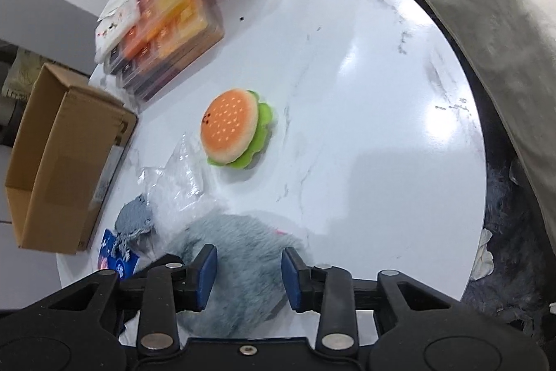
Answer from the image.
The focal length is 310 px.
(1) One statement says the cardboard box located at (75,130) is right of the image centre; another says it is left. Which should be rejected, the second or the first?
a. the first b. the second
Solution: a
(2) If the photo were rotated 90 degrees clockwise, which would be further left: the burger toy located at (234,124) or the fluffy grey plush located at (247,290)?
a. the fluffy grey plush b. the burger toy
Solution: a
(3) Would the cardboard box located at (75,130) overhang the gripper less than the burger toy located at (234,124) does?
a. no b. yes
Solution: a
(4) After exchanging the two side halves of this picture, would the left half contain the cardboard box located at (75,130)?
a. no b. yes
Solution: a
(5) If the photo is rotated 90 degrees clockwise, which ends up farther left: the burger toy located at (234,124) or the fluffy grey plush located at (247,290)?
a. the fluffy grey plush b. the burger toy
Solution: a
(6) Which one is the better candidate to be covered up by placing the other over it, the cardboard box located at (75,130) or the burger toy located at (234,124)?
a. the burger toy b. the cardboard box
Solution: a
